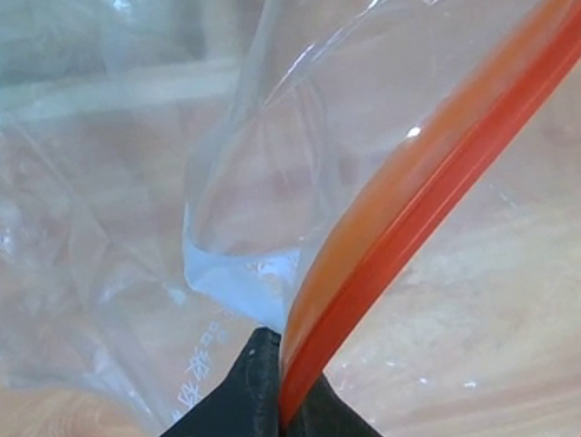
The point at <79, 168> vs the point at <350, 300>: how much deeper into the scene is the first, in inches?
8.1
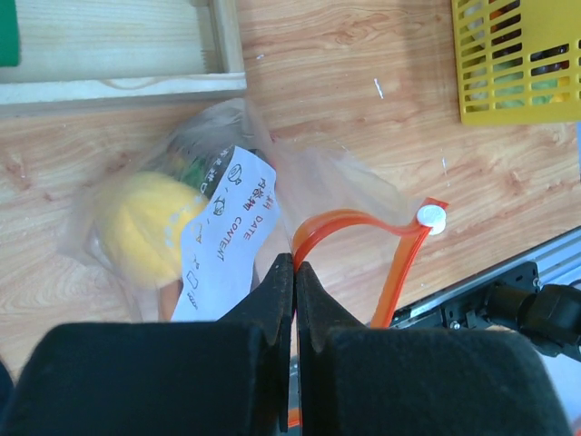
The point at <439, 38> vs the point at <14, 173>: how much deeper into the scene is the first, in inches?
6.1
